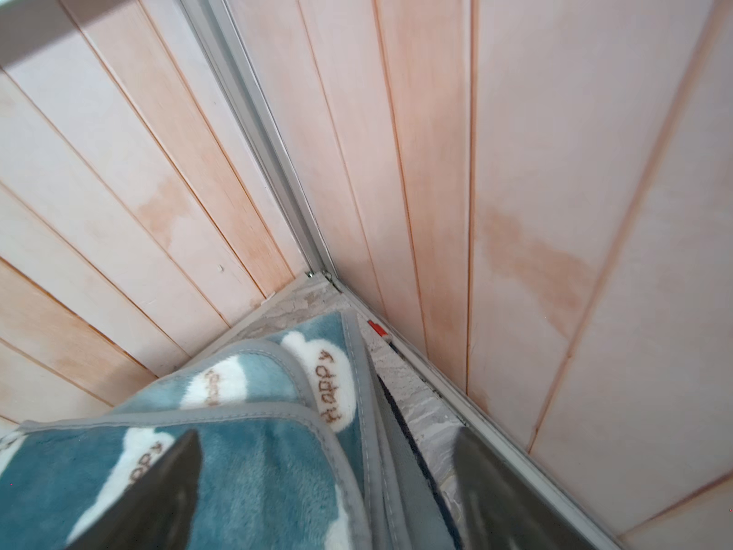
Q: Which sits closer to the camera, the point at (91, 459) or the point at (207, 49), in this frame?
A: point at (91, 459)
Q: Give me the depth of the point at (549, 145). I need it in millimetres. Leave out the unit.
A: 127
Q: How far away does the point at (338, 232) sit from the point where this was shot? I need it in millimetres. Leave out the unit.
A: 378
